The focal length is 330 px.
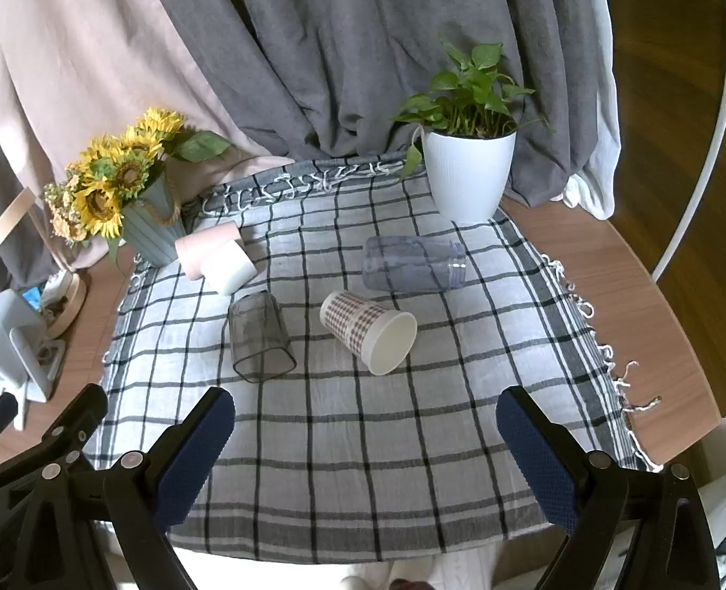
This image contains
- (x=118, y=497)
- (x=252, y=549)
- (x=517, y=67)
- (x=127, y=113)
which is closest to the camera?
(x=118, y=497)

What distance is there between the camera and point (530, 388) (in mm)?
315

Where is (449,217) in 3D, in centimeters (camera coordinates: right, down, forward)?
(13.6, -12.2, 50.4)

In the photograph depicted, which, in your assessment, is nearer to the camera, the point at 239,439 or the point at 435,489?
the point at 435,489

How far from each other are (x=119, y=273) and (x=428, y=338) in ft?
2.117

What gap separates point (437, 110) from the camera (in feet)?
1.215

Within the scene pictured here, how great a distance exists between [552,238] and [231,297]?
19.84 inches

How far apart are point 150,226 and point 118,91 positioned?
0.944 ft

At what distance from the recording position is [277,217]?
578 mm

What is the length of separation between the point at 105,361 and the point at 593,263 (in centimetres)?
79.7

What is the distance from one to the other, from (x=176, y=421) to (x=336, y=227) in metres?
0.376

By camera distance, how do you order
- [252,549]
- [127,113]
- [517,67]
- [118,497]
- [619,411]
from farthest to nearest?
[127,113] > [517,67] > [619,411] > [252,549] > [118,497]

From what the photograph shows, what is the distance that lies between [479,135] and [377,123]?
18.4 cm

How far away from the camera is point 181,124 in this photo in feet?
1.473

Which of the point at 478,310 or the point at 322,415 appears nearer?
the point at 322,415

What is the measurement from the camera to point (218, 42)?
0.365 metres

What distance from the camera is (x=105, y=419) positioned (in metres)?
0.354

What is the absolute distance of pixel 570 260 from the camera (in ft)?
1.389

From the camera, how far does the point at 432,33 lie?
39.1 cm

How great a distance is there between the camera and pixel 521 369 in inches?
13.04

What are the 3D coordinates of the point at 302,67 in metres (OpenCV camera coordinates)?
(-0.099, -0.368, 0.440)

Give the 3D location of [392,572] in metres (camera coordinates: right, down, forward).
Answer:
(0.087, 0.827, 0.730)

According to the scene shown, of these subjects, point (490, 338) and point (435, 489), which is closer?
point (435, 489)
